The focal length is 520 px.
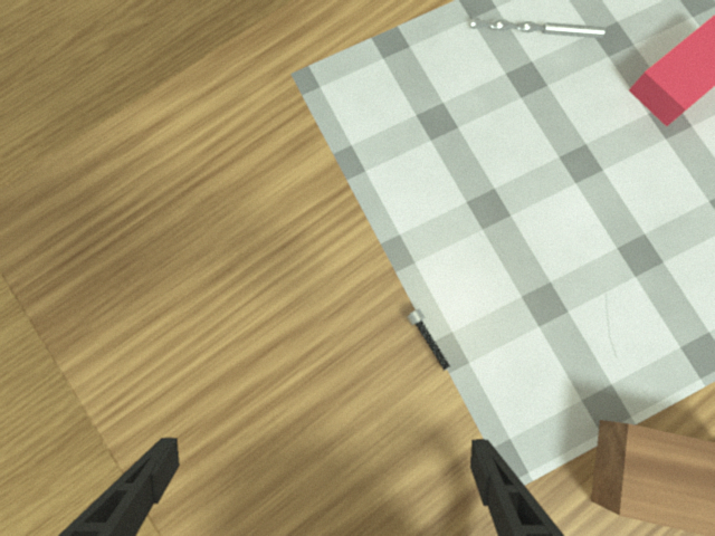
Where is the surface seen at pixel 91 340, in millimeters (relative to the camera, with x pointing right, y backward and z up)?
(-128, -247, -35)

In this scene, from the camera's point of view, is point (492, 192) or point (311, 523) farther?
point (492, 192)

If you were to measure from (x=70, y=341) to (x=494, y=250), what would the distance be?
0.687 feet

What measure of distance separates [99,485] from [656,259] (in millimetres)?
985

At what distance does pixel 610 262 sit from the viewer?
252 millimetres

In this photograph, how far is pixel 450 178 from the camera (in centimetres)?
26.3

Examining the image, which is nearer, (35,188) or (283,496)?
(283,496)

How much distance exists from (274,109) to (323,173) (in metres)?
0.045

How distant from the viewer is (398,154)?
10.49 inches

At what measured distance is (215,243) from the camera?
10.13 inches

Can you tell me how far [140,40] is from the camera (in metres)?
1.127

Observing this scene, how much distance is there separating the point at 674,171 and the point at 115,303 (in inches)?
11.27

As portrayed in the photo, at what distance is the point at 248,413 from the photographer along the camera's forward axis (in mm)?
239

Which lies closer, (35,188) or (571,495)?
(571,495)

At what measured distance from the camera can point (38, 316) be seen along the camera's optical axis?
0.821 ft

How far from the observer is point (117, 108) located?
1091 millimetres

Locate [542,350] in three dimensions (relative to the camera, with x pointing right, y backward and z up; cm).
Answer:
(8.7, -24.3, -3.9)
